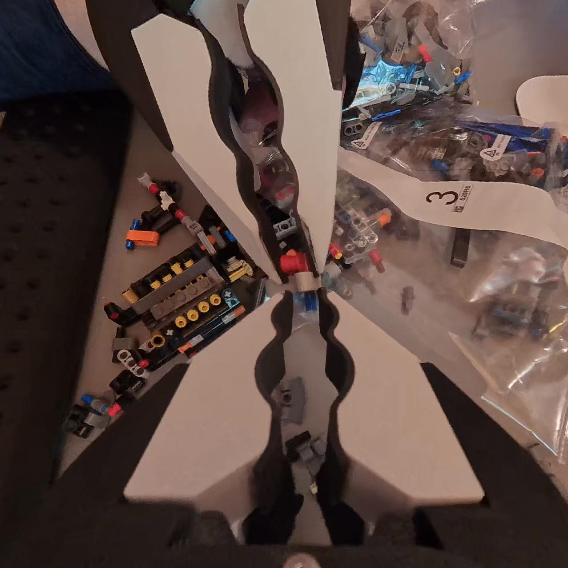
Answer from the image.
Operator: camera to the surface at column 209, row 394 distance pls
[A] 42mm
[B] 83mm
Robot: B
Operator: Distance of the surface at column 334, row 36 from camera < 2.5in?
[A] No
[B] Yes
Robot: A
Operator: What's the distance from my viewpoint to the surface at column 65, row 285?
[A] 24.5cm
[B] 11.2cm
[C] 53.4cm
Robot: A
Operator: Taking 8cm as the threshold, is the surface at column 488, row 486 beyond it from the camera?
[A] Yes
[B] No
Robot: B
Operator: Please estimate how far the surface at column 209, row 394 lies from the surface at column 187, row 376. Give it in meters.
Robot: 0.009m
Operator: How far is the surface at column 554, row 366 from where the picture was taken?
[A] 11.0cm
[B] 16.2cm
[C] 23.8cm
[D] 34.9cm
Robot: B
